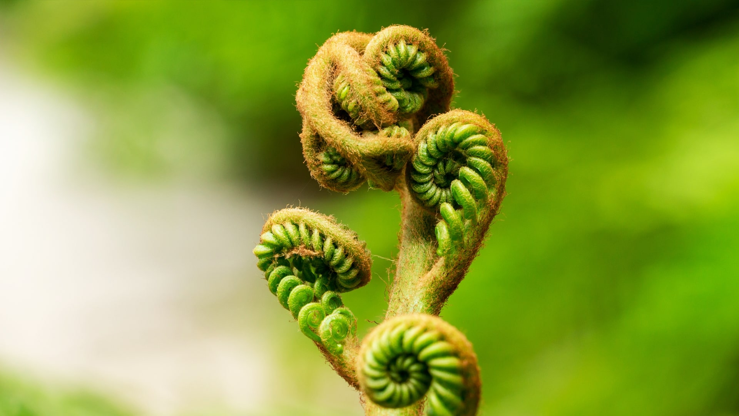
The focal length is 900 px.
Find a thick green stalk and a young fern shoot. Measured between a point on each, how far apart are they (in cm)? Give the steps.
Thick green stalk: pixel (413, 259), depth ≈ 15.5 cm
Young fern shoot: pixel (440, 217), depth ≈ 15.7 cm
Difference across the image ≈ 0.9 cm
Depth difference = 15.7 − 15.5 = 0.2 cm
Total distance = √(difference across the image² + depth difference²) = √(0.9² + 0.2²) = 0.9 cm
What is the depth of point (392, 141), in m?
0.150
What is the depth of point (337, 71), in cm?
15.9
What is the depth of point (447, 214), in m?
0.147
